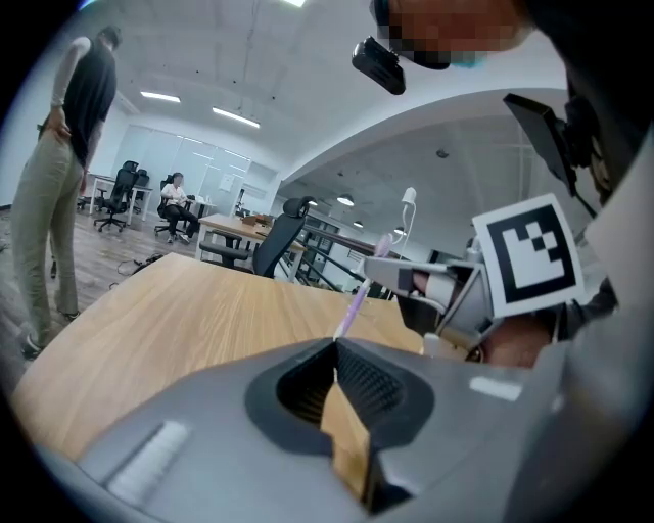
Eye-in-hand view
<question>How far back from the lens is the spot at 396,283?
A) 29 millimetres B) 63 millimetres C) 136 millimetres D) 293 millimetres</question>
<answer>C</answer>
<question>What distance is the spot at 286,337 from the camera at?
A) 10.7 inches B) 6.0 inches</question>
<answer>A</answer>
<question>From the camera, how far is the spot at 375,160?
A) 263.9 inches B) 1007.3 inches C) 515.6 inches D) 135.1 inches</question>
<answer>D</answer>
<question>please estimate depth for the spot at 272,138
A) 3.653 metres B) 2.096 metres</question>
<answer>A</answer>
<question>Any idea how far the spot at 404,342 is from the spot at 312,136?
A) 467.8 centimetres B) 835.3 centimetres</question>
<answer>A</answer>
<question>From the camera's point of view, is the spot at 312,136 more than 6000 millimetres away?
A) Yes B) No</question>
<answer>B</answer>
